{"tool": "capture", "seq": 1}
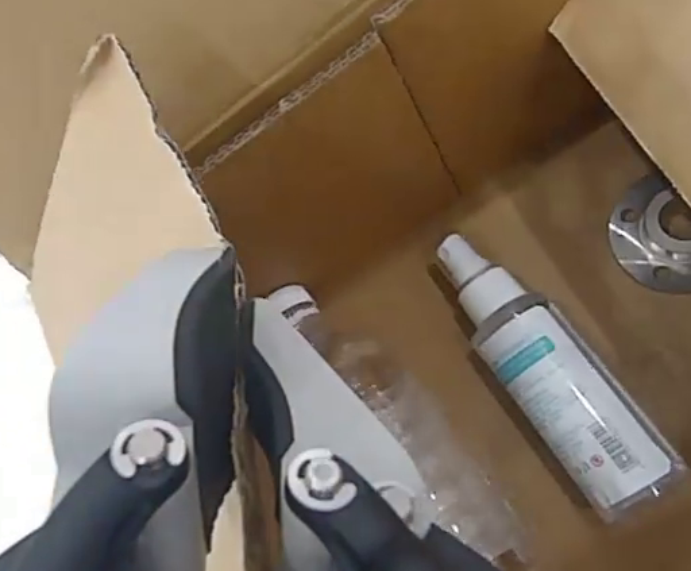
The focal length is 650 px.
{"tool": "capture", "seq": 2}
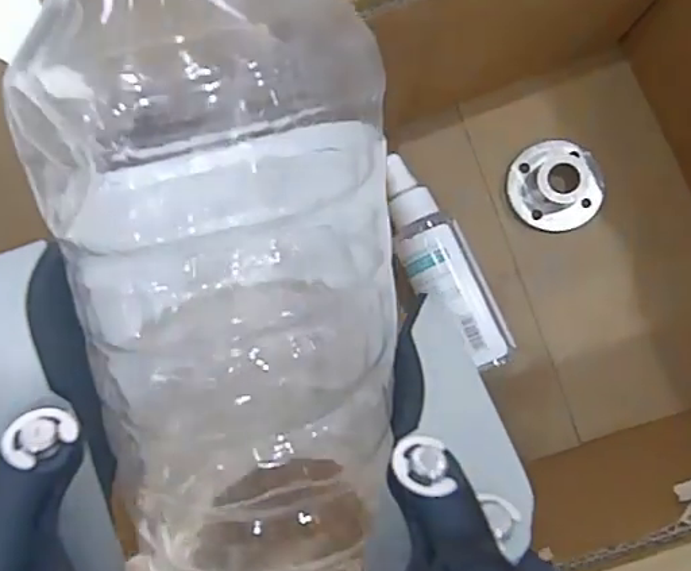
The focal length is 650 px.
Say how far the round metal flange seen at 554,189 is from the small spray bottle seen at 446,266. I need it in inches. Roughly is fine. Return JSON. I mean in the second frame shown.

{"value_in": 3}

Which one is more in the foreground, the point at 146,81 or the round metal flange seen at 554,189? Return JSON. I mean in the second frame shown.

{"value": "point at 146,81"}

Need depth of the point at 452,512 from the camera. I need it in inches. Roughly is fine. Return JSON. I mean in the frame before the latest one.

{"value_in": 12}

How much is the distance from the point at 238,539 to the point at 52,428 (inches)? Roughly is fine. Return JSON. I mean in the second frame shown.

{"value_in": 2}

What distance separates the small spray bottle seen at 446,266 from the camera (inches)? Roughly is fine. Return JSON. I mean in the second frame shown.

{"value_in": 16}

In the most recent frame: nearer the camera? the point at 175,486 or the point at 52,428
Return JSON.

{"value": "point at 52,428"}

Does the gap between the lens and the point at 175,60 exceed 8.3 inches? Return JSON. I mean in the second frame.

{"value": false}

